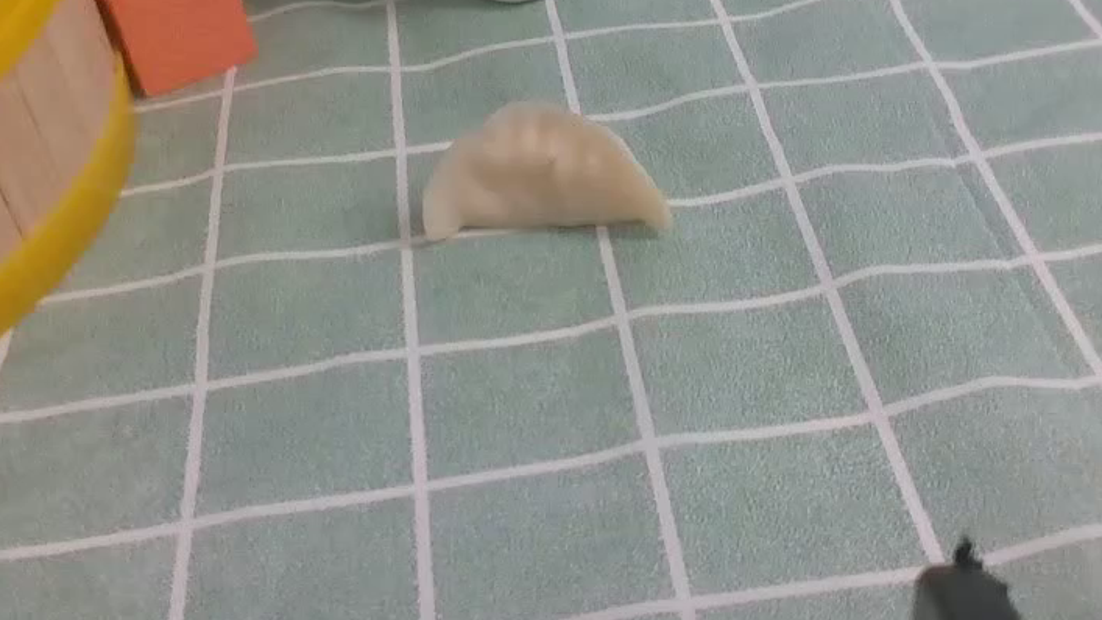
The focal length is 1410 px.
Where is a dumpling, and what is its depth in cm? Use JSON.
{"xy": [536, 170], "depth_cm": 33.5}
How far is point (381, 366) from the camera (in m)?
0.315
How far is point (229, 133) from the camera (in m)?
0.387
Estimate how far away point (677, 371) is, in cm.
30.4
